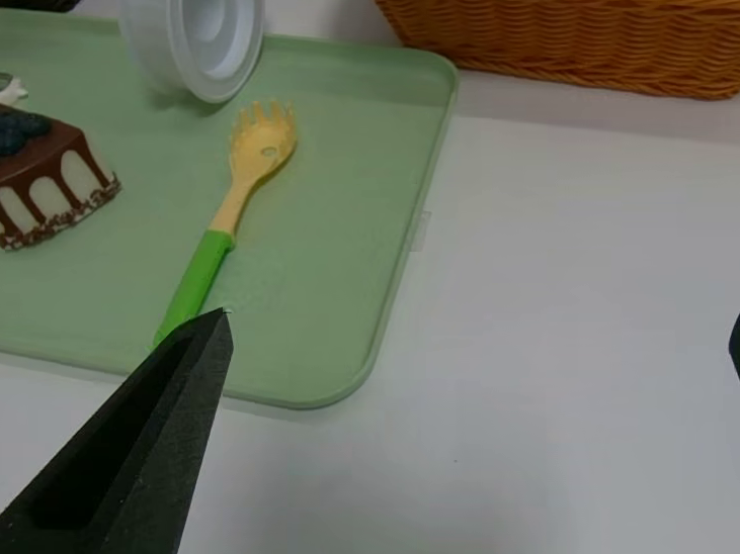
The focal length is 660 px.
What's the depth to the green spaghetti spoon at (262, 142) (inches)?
15
